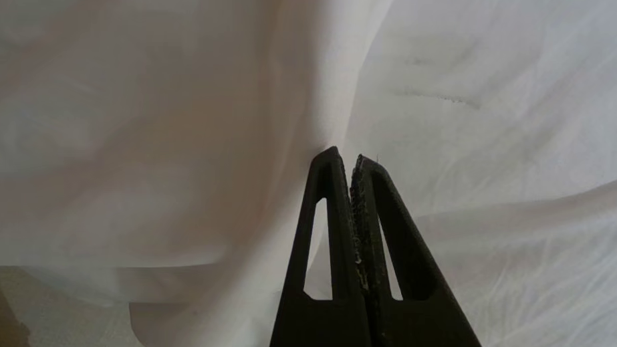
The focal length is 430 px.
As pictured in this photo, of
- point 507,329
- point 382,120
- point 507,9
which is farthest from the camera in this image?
point 507,329

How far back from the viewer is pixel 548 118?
138 millimetres

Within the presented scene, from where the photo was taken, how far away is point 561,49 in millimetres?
130

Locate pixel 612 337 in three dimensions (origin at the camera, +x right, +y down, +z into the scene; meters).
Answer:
(0.143, 0.077, 0.195)

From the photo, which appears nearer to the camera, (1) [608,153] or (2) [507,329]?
(1) [608,153]

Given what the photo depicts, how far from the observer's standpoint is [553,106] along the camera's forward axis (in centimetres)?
13.7

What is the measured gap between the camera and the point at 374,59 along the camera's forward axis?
5.67 inches

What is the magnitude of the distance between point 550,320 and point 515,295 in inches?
0.98

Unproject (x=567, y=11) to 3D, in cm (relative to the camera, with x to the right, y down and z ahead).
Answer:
(7.7, -4.8, 12.8)

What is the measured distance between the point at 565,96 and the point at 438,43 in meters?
0.044

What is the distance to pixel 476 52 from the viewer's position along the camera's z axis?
13.8cm

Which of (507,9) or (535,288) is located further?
(535,288)

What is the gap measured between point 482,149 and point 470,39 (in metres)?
0.037

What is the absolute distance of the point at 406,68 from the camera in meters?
0.145

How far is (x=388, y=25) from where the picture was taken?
137 mm

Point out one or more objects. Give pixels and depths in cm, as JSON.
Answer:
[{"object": "duvet", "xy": [525, 78], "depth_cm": 13.3}]

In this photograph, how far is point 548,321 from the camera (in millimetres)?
185
